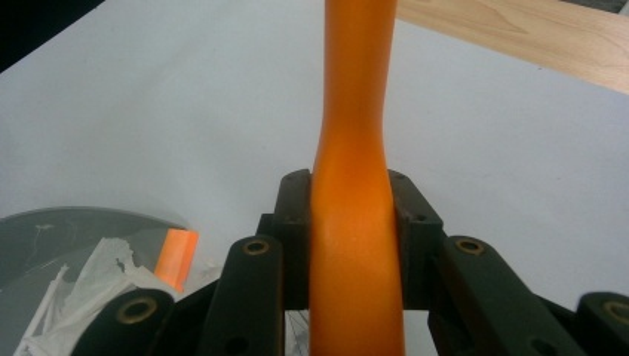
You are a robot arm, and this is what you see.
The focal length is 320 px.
- Out of the orange handle at [355, 134] and pixel [422, 58], which one is the farther away?
- Pixel [422, 58] is further away.
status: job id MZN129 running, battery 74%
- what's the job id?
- MZN129
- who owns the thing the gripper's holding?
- can't tell from the photo
- how far away is pixel [33, 315] from the camera in this shot
- 7.1 in, roughly.
- Looking at this photo, would you say pixel [149, 177] is nearer to the camera than pixel [420, 261]?
- No
- What's the depth of pixel [508, 165] in this frame?
- 7.0 in from the camera.
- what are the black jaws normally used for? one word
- Gripping
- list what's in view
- An orange object held between black gripper fingers, a grey rounded container with crumpled white material and a small orange piece, a white surface, and a strip of light wood.
